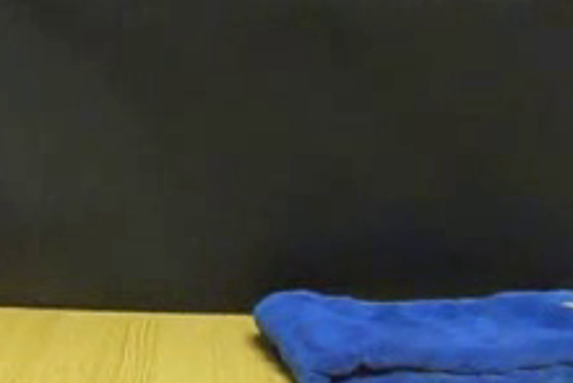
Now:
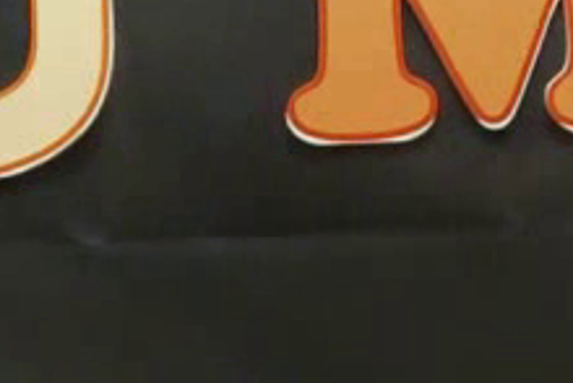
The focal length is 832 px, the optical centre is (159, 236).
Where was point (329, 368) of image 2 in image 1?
[426, 119]
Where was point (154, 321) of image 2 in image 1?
[259, 59]
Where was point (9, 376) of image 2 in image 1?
[102, 109]
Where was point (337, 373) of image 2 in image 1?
[433, 125]
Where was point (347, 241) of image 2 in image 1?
out of view
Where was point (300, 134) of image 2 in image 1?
out of view
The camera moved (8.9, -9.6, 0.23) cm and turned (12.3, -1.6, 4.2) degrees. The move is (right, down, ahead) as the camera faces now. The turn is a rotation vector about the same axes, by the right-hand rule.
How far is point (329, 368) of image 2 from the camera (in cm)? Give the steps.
In image 1: (426, 119)
Lens distortion: too large to triangulate
Depth by eye ~ 59.7 cm
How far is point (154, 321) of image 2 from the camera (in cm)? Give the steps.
In image 1: (259, 59)
Lens distortion: too large to triangulate
Depth by eye ~ 62.0 cm
